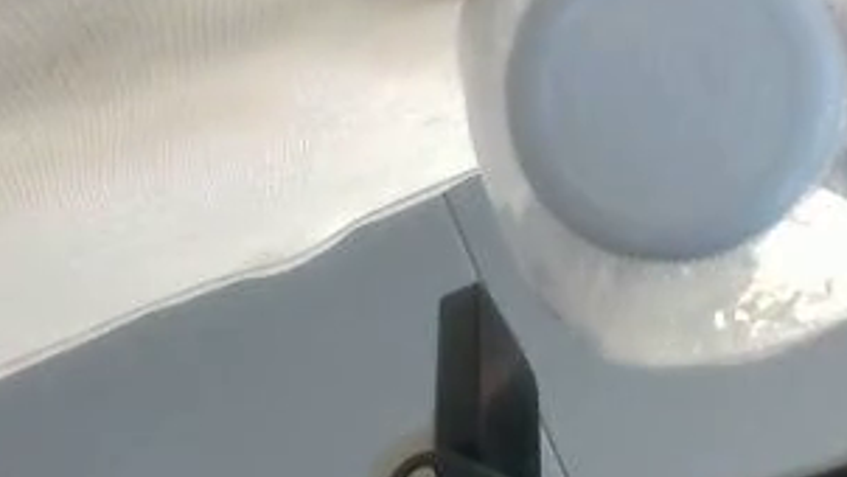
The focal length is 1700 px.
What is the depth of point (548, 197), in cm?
16.2
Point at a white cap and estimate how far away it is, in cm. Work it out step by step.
Location: (680, 82)
Opposite edges: (514, 147), (833, 31)
Size in pixels = √((833 − 514)² + (147 − 31)²) = 339 px
True size ≈ 3.1 cm
Distance from the camera = focal length × true size / size in pixels = 1700 × 3.1 / 339 = 15.5 cm
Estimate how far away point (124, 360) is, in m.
1.112
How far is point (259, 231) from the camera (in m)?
0.534
